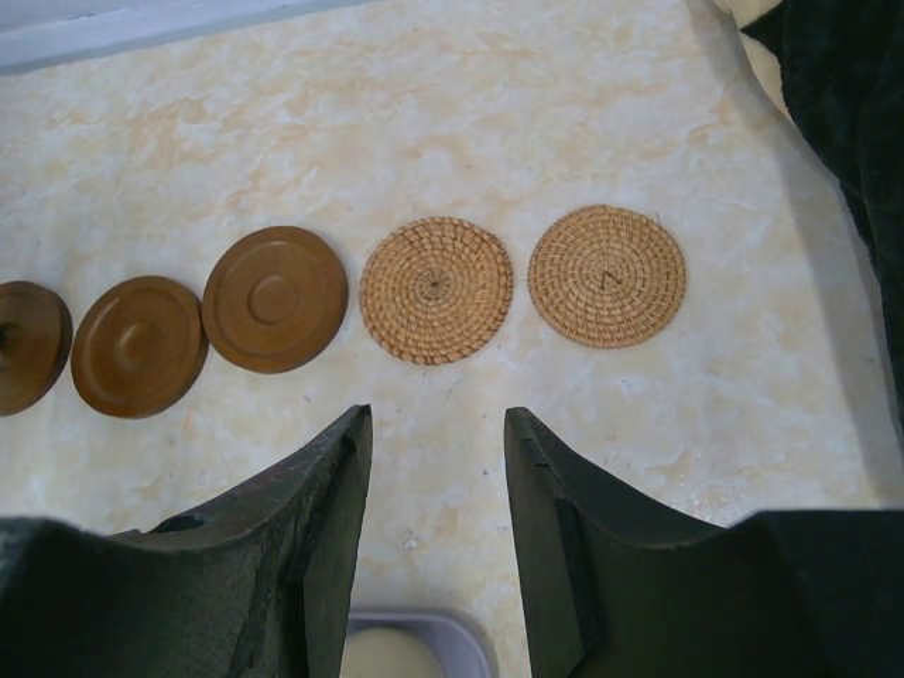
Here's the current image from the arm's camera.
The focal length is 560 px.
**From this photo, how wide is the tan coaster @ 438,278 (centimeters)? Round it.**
11 cm

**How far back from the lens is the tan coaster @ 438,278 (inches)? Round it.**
15 in

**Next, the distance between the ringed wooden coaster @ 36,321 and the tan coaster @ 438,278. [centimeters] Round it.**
32 cm

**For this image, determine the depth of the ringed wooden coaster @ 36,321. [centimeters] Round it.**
43 cm

